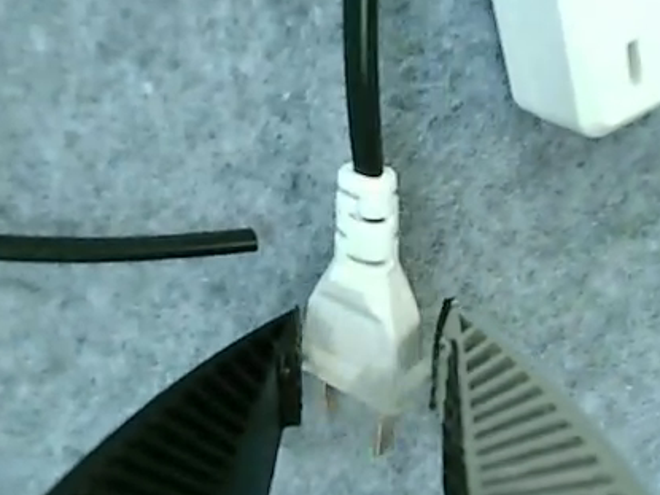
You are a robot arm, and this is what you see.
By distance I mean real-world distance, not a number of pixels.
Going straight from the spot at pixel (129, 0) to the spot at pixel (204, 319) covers 5.4 centimetres.
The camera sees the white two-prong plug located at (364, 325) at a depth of 11.6 centimetres.
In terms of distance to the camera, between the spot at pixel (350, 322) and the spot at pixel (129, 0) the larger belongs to the spot at pixel (350, 322).
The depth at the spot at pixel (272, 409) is 11.0 centimetres.
